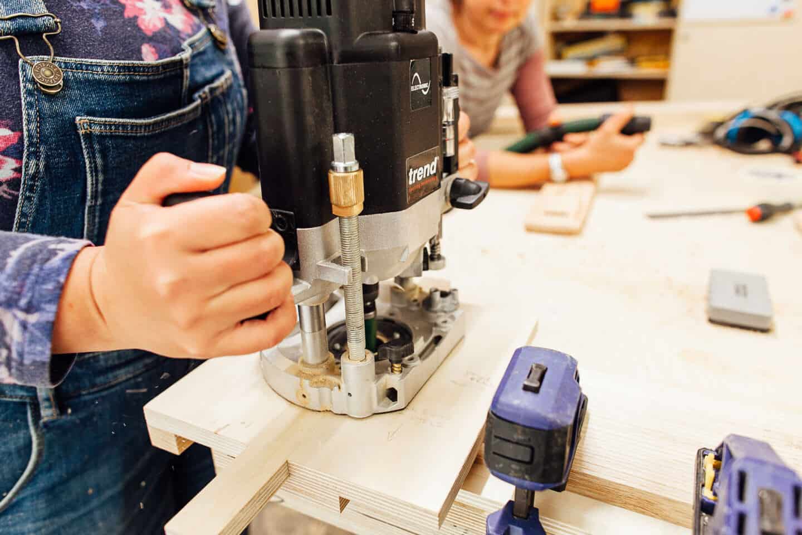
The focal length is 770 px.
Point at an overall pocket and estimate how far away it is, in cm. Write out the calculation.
Pixel: (152, 138)
Edges: (87, 183), (242, 100)
Span in pixels = √((242 - 87)² + (183 - 100)²) = 176 px
Physical span ≈ 16.1 cm
Depth = focal length · physical span / span in pixels = 770 · 16.1 / 176 = 70.4 cm
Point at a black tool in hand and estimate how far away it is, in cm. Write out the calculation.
Pixel: (575, 129)
Edges: (506, 149), (650, 118)
Span in pixels = √((650 - 506)² + (149 - 118)²) = 147 px
Physical span ≈ 24.5 cm
Depth = focal length · physical span / span in pixels = 770 · 24.5 / 147 = 128.3 cm
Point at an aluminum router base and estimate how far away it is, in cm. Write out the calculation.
Pixel: (384, 382)
Edges: (280, 394), (464, 334)
Span in pixels = √((464 - 280)² + (394 - 334)²) = 194 px
Physical span ≈ 16.3 cm
Depth = focal length · physical span / span in pixels = 770 · 16.3 / 194 = 64.7 cm
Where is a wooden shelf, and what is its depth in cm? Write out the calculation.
Pixel: (610, 25)
Edges: (548, 25), (675, 24)
Span in pixels = √((675 - 548)² + (25 - 24)²) = 127 px
Physical span ≈ 43.3 cm
Depth = focal length · physical span / span in pixels = 770 · 43.3 / 127 = 262.5 cm
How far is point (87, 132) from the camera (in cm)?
66.1
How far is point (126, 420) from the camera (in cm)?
75.0
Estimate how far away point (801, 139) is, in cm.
137.1
